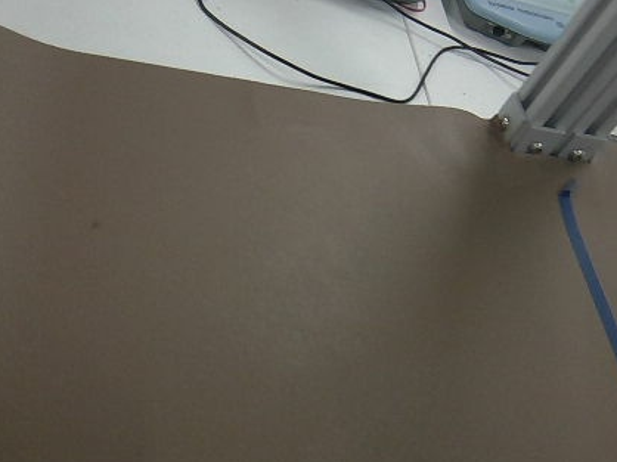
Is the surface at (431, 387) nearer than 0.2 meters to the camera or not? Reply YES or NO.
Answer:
NO.
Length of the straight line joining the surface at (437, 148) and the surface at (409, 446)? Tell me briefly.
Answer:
0.199 meters
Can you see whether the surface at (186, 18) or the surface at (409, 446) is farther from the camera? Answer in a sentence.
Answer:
The surface at (186, 18) is the more distant one.
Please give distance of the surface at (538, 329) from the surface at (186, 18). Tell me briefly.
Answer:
Just about 0.402 meters.
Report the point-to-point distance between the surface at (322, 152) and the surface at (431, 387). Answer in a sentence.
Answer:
I get 0.147 meters.
